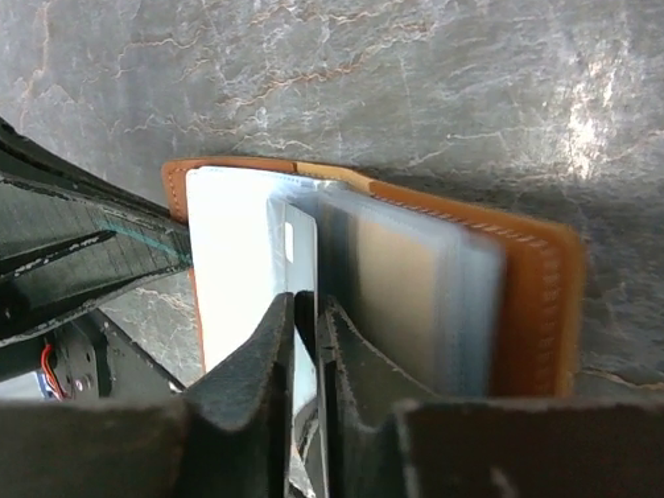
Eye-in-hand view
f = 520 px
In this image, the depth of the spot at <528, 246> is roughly 8.5 cm.
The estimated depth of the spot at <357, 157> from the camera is 14.9 cm.
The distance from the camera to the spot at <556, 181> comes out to 11.2 cm.
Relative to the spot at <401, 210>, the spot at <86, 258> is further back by 7.5 cm.
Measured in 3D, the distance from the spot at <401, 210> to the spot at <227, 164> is 9.4 cm.
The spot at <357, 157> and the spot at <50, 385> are 34.3 cm apart.
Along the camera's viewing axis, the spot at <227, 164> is 18.5 cm out.
